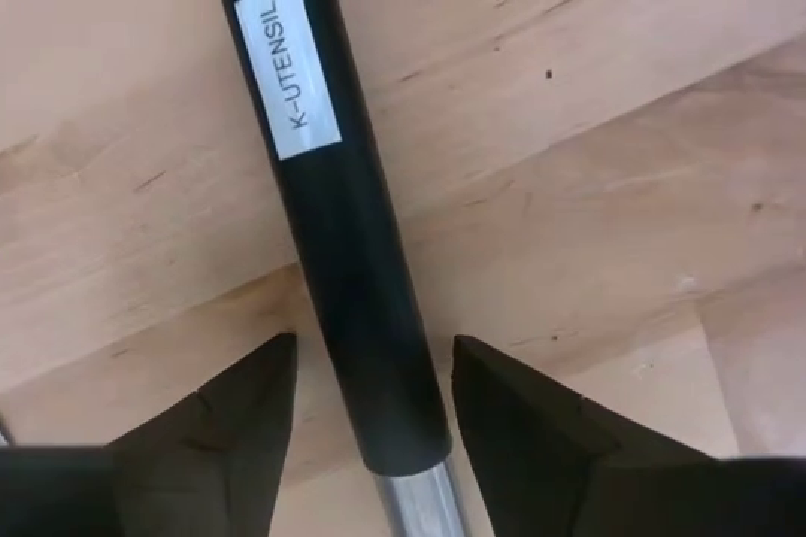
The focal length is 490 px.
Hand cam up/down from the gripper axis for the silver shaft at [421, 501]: Down.
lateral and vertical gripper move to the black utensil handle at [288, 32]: 1.8 centimeters to the left; 6.5 centimeters up.
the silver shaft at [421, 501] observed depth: 9.9 centimeters.
